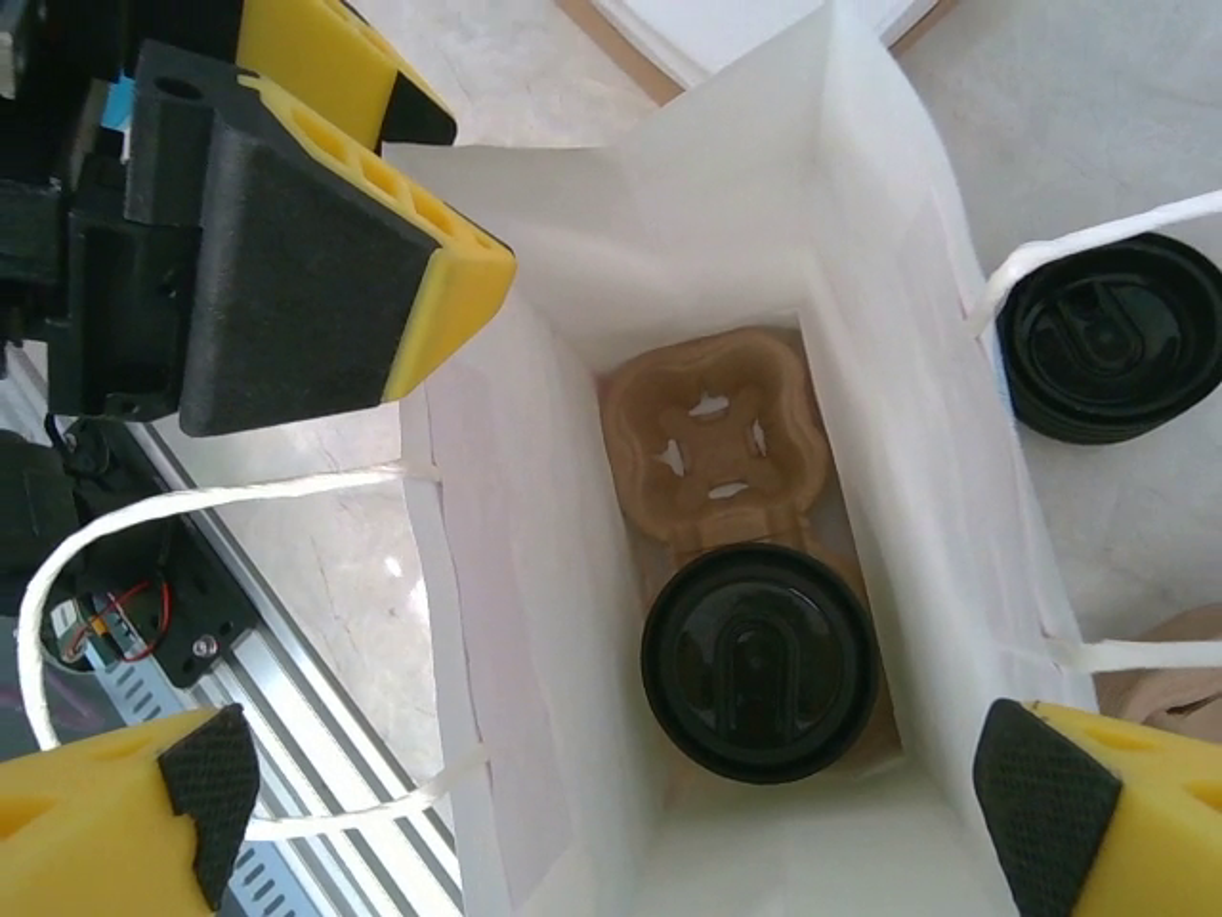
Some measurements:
Q: Is the width of the round black lid near x=757, y=648 too great for fingers that open to 20 centimeters? Write 1 for yes and 0 for no.
A: 0
Q: Is the round black lid near x=757, y=648 located up or down from the white paper bag near x=787, y=199, as seen in the picture?
A: down
